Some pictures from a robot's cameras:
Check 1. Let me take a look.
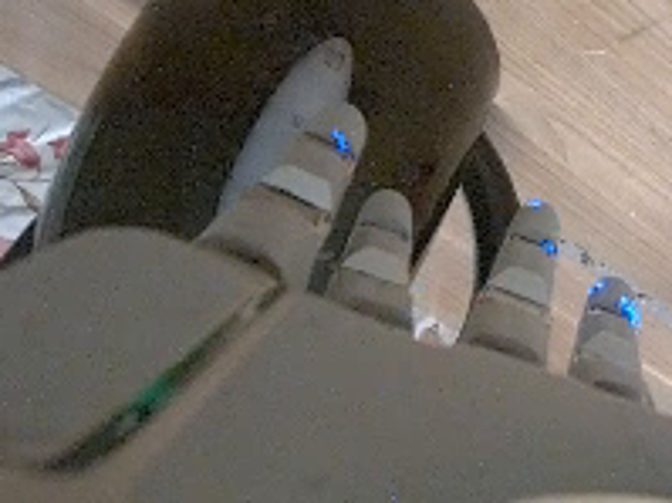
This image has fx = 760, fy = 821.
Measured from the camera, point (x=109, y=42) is fifty-three centimetres away.
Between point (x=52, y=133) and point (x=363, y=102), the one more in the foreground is point (x=363, y=102).
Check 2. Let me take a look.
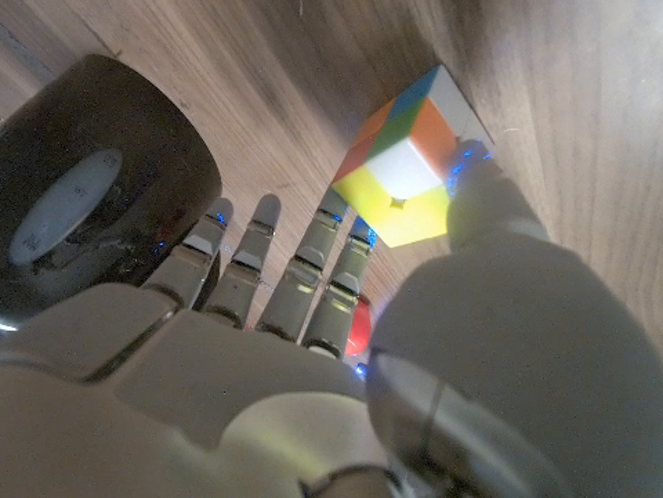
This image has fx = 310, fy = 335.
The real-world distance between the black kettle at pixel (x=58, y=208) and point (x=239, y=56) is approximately fifteen centimetres.
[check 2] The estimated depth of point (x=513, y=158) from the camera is sixteen centimetres.
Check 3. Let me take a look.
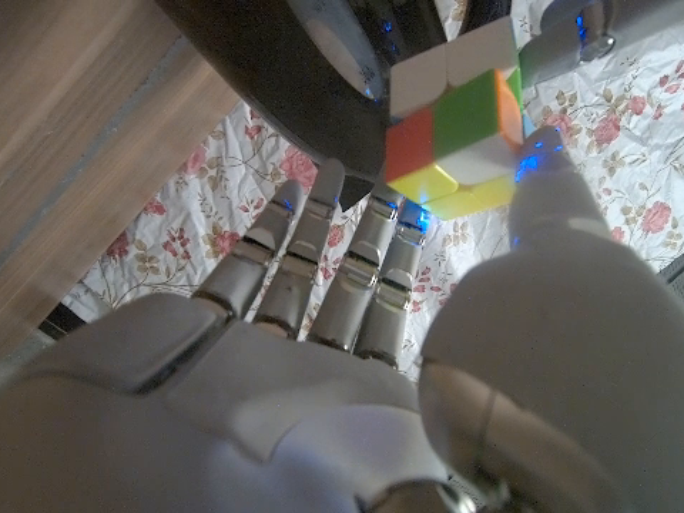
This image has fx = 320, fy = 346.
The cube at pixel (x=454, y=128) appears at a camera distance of eleven centimetres.
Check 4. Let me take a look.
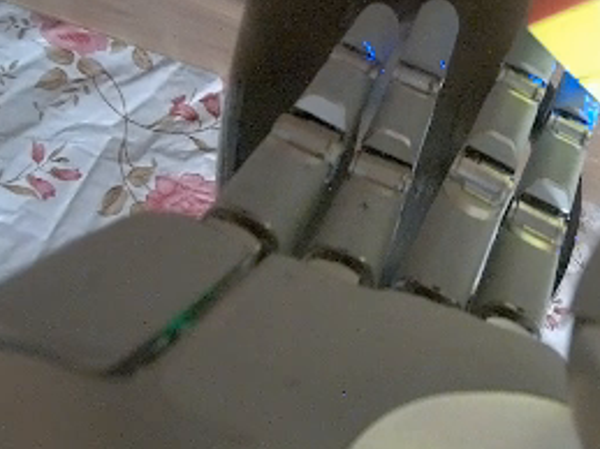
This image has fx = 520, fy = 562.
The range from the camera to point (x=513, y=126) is thirteen centimetres.
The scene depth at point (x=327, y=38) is twenty-two centimetres.
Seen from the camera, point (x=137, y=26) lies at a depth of fifty-two centimetres.
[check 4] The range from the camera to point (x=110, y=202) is fifty-eight centimetres.
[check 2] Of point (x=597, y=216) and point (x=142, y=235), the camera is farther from point (x=142, y=235).
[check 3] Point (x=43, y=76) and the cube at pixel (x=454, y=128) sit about twenty-five centimetres from each other.
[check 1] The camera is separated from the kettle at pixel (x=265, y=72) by thirty centimetres.
